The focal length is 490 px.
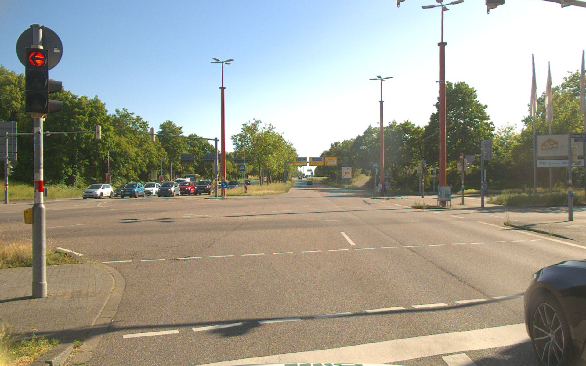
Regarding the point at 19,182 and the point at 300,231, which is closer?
the point at 300,231

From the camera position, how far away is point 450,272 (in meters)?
8.71

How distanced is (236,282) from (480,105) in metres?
65.5

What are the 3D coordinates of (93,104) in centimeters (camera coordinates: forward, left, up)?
(6499, 2695, 955)

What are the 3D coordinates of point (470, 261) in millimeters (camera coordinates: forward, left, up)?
(9988, -3504, -1572)

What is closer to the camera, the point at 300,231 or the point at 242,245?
the point at 242,245

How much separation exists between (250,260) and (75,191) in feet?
207

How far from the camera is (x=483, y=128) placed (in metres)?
67.3

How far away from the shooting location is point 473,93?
2582 inches

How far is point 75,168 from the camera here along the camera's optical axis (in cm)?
6694

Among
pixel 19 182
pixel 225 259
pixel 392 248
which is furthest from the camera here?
pixel 19 182

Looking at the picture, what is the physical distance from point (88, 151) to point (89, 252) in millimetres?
58550

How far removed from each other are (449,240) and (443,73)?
2114 centimetres

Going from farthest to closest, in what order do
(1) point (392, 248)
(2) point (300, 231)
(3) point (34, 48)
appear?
(2) point (300, 231)
(1) point (392, 248)
(3) point (34, 48)

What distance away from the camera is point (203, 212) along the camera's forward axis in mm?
24340

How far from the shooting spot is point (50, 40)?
6.75 m

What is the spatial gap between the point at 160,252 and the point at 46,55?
5494mm

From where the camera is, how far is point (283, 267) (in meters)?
9.21

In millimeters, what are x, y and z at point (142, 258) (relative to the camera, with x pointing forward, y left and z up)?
(10152, 3187, -1548)

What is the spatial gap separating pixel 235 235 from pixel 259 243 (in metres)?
1.91

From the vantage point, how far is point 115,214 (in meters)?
23.6

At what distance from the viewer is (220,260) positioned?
32.7ft

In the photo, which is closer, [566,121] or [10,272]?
[10,272]
